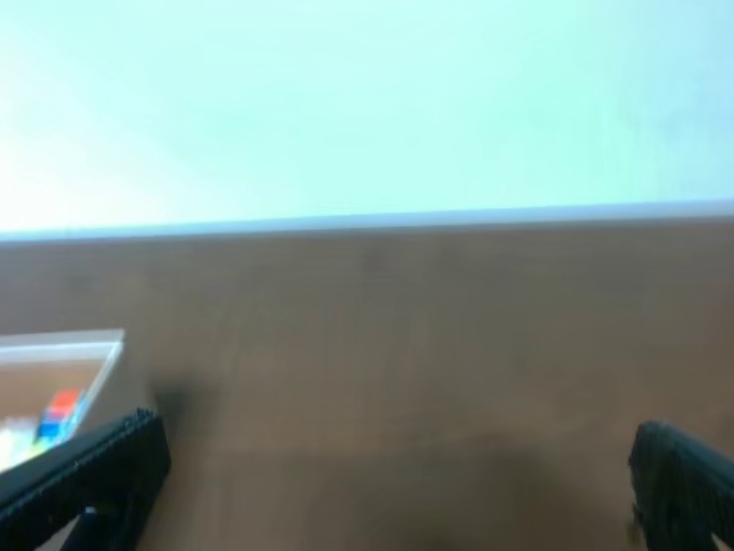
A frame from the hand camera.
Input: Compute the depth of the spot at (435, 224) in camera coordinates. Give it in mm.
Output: 642 millimeters
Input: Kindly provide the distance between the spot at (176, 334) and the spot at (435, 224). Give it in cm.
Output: 33.7 centimeters
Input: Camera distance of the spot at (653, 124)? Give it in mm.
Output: 566 millimeters
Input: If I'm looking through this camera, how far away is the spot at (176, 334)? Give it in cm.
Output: 47.9 centimeters
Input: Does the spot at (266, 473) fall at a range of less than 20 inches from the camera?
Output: yes
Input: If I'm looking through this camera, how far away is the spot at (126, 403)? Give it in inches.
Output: 12.4 inches
